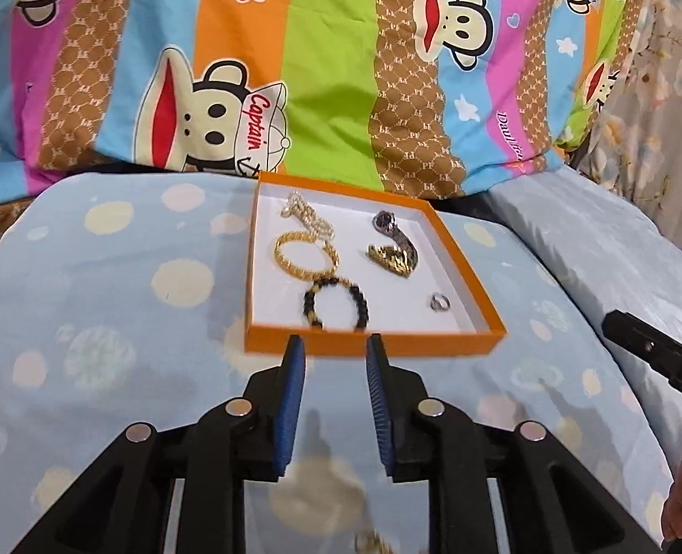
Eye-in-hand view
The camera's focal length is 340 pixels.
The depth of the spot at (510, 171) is 56 centimetres.
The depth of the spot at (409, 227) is 39 centimetres.
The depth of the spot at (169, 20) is 29 centimetres.
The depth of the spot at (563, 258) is 40 centimetres.
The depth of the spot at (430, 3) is 45 centimetres.
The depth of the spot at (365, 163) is 49 centimetres.
